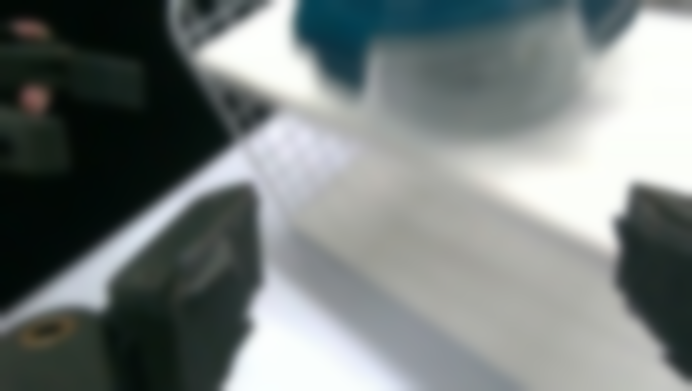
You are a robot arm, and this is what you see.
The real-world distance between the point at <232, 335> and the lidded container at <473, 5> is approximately 13.9 cm.
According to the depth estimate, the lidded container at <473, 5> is 16.8 cm from the camera.
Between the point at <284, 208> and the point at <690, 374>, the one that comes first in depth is the point at <690, 374>.
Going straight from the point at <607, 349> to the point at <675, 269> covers 28.7 cm.
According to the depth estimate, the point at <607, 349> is 31.7 cm from the camera.
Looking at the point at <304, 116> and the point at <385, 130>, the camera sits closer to the point at <385, 130>.
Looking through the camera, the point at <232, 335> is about 8.6 cm away.
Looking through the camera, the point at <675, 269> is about 7.4 cm away.
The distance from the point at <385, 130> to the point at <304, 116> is 6.6 cm.
